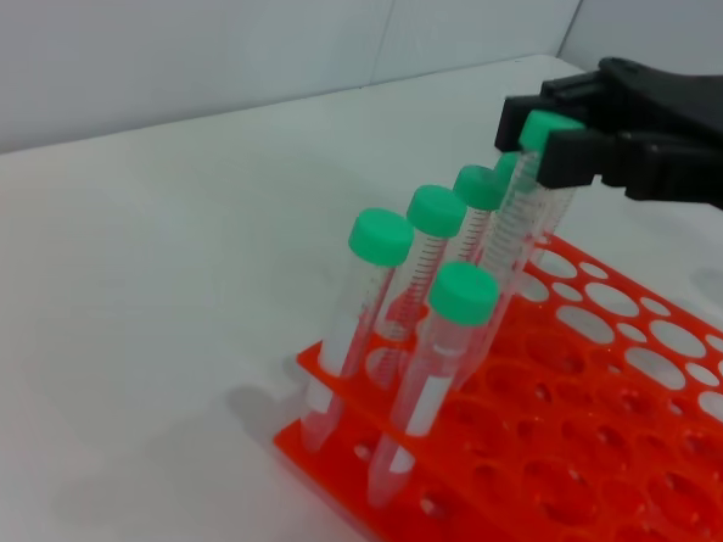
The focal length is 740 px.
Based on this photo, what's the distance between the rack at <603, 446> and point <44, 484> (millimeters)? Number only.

208

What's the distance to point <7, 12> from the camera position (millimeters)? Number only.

394

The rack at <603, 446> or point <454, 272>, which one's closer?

point <454, 272>

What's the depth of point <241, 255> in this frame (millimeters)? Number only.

400

